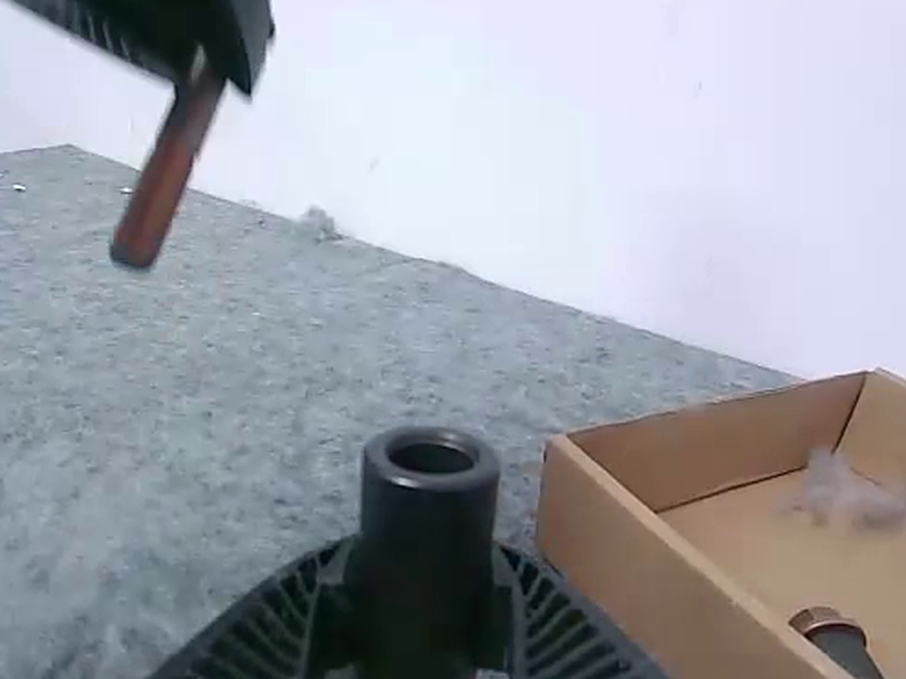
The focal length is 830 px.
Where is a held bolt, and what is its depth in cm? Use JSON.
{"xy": [160, 171], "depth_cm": 16.3}
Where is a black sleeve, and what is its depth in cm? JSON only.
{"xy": [425, 555], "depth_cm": 11.0}
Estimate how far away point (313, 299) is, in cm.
46.9
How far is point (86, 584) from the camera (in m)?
0.25
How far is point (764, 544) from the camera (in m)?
0.30
